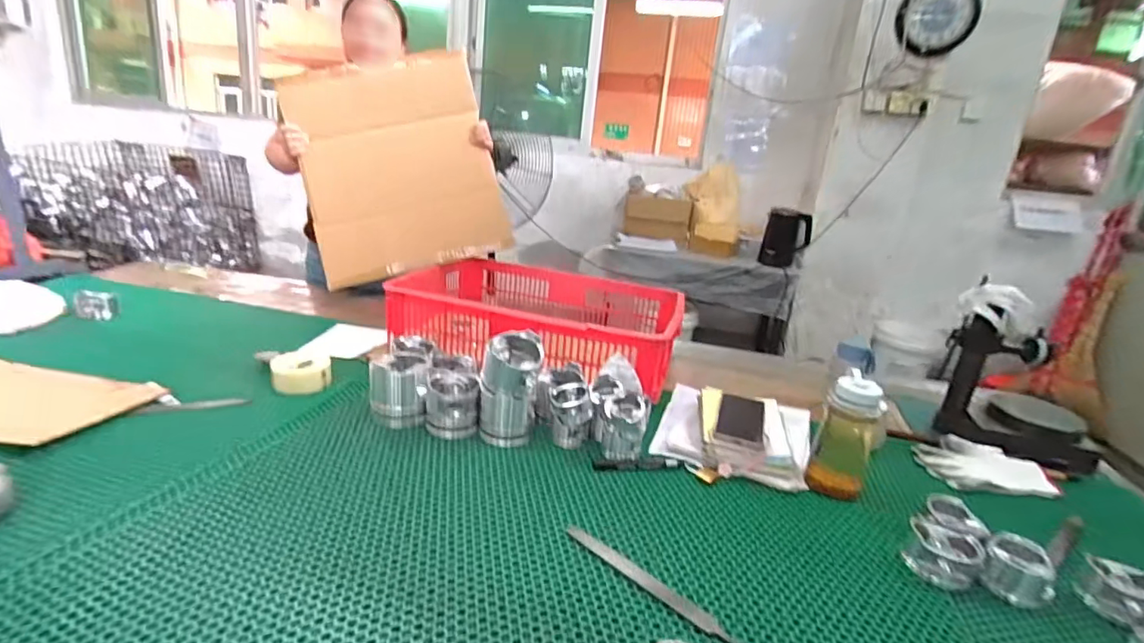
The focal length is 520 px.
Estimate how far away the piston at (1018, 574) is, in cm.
62.3
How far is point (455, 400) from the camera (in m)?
0.819
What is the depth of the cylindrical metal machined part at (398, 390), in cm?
87.5
